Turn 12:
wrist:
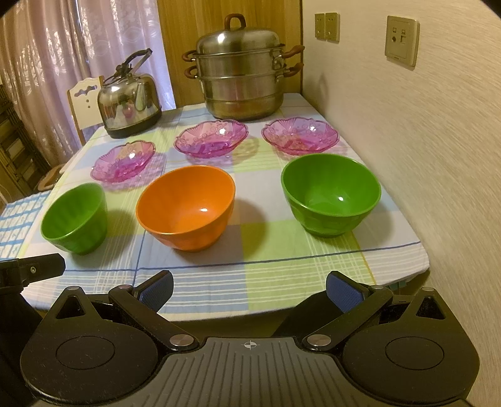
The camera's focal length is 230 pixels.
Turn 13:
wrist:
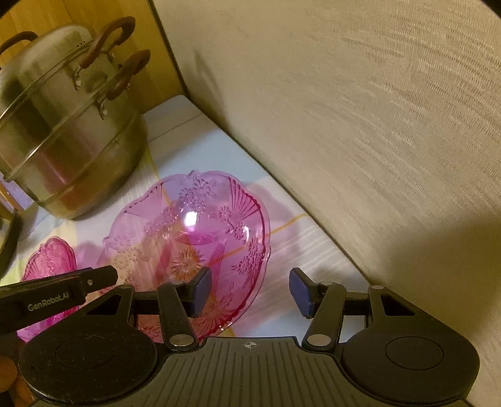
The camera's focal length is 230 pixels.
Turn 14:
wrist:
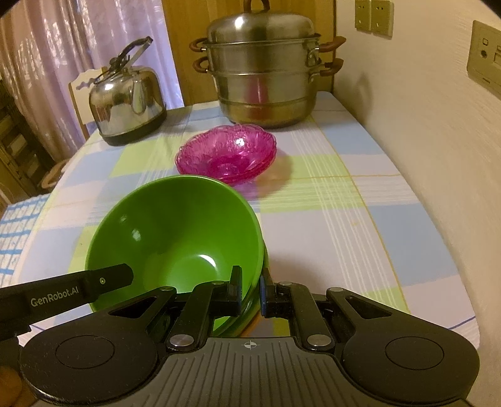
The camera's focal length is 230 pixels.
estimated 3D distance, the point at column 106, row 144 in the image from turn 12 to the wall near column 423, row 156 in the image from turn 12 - 35.6 inches
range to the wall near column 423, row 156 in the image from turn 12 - 11.7 inches
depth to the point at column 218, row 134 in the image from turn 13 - 14.1 inches
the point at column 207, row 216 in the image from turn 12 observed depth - 15.4 inches
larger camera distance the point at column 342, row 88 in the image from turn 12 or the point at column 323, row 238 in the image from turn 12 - The point at column 342, row 88 in the image from turn 12
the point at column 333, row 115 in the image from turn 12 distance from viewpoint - 24.8 inches
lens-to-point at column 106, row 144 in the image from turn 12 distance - 27.5 inches
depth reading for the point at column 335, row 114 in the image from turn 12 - 23.9 inches
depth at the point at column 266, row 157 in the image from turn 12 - 20.8 inches
